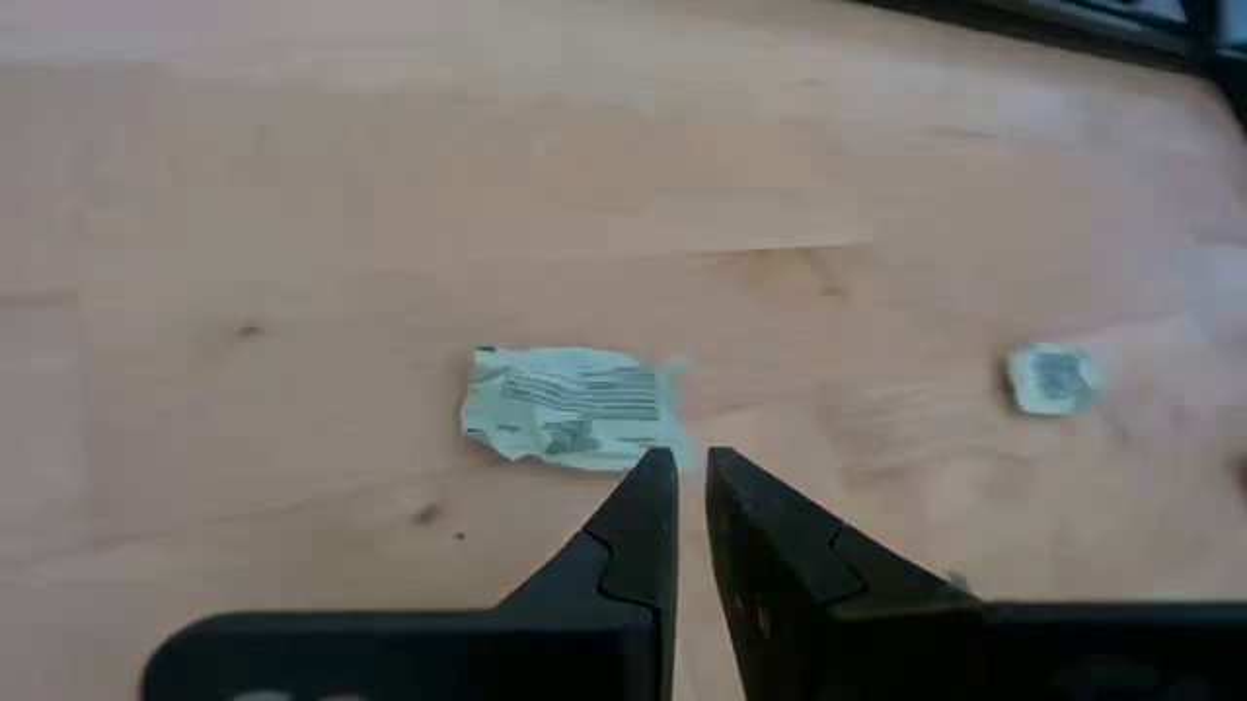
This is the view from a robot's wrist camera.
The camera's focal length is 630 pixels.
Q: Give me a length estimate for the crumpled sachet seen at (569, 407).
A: 5 centimetres
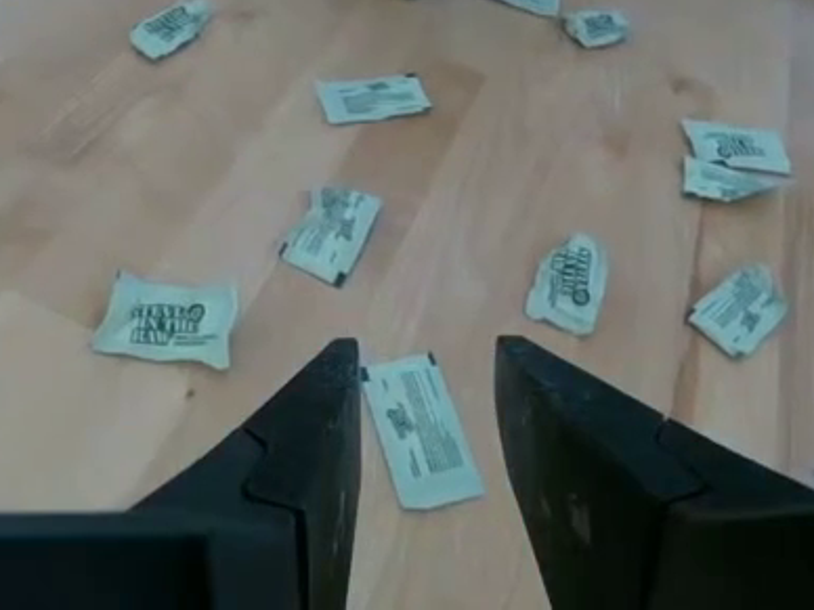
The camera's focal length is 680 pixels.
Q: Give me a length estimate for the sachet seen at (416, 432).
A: 6 centimetres
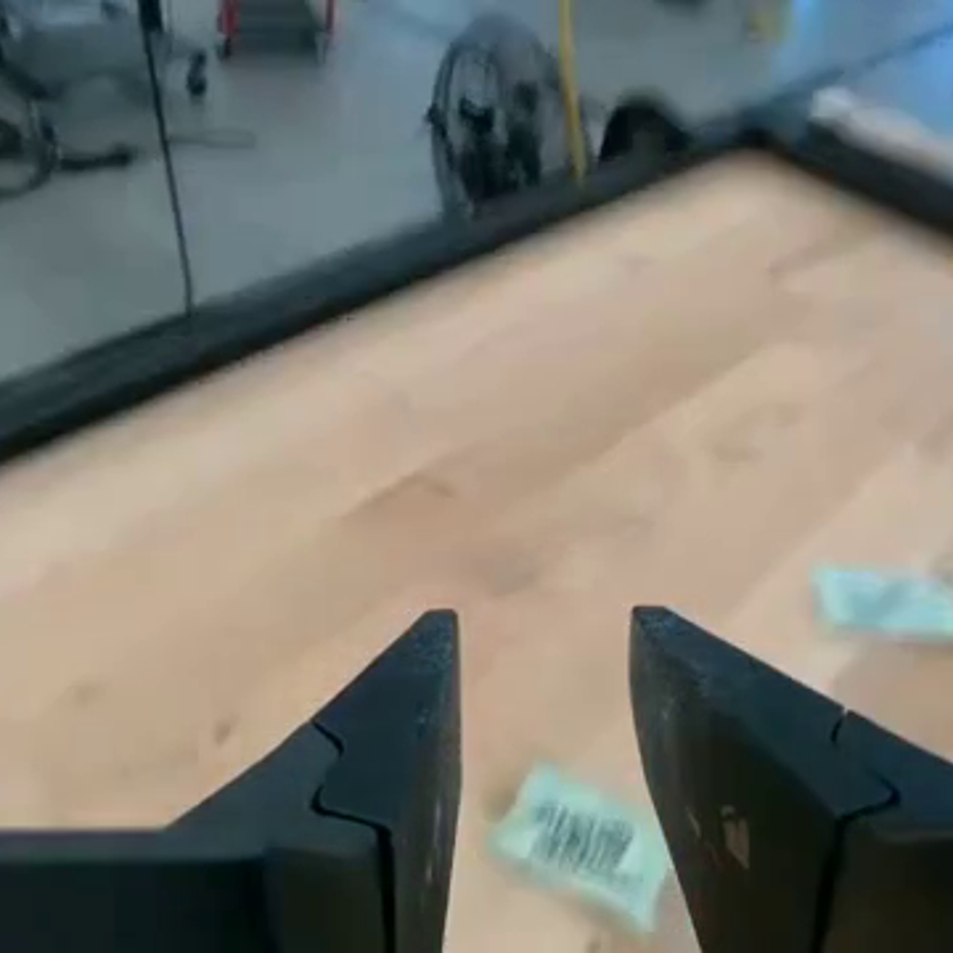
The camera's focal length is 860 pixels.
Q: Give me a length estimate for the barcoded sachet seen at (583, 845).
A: 5 centimetres
